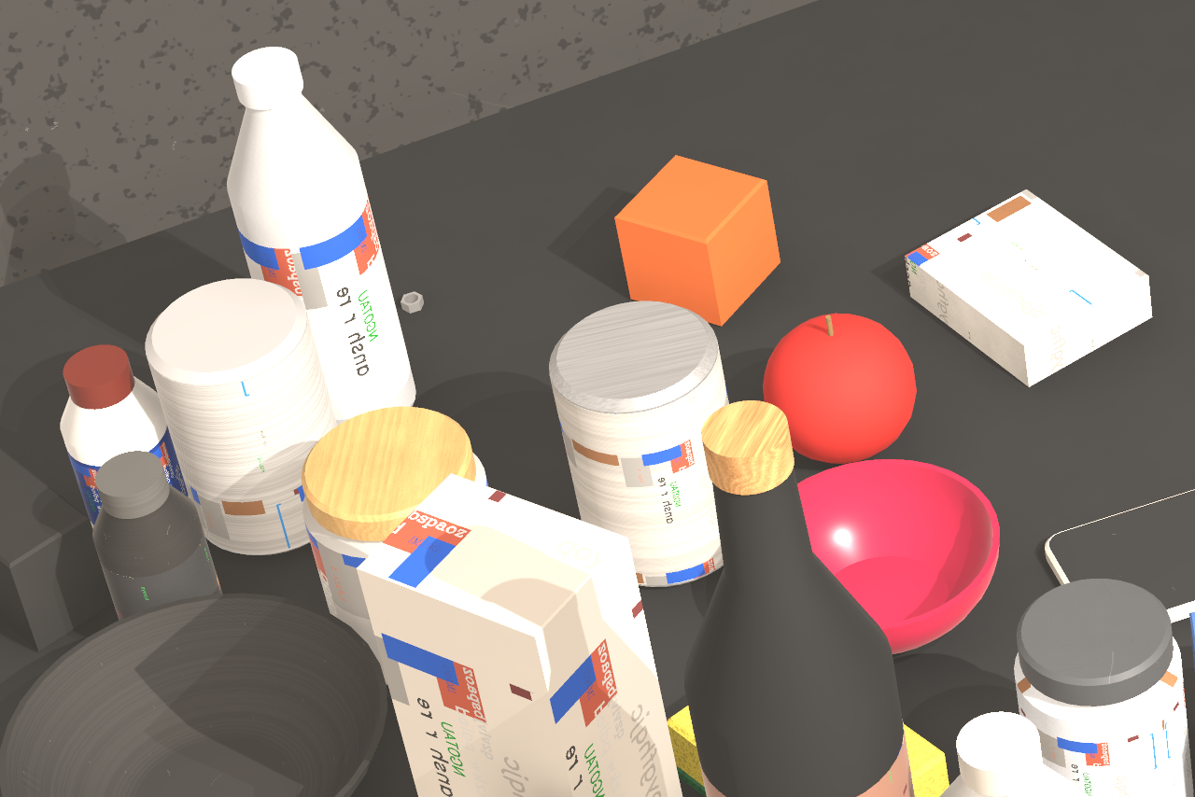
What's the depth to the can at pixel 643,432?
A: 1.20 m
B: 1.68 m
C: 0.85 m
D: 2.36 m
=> B
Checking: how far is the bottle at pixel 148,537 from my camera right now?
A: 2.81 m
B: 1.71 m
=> B
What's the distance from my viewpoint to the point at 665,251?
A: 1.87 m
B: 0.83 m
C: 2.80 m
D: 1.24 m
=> A
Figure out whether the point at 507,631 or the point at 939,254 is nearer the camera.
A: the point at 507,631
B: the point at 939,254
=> A
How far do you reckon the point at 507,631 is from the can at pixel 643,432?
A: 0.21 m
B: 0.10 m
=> A
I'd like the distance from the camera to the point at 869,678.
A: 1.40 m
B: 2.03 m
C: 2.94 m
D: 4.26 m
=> A
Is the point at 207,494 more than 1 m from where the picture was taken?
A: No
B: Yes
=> B
